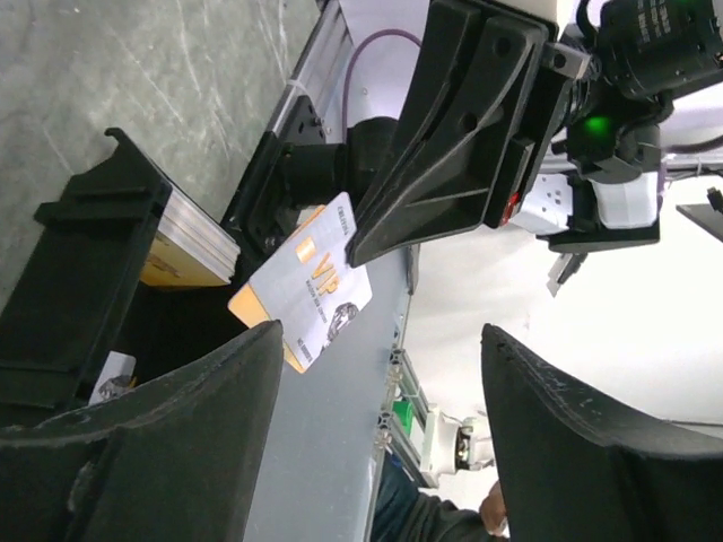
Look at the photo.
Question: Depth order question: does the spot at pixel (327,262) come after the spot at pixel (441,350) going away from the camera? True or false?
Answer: false

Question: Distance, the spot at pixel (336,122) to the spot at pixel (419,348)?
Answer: 55.2 inches

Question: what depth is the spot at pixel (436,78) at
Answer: 8.5 inches

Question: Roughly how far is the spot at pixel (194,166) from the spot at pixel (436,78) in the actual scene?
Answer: 9.5 inches

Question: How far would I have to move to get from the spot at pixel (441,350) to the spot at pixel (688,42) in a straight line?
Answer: 69.5 inches

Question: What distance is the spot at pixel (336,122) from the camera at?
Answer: 25.5 inches

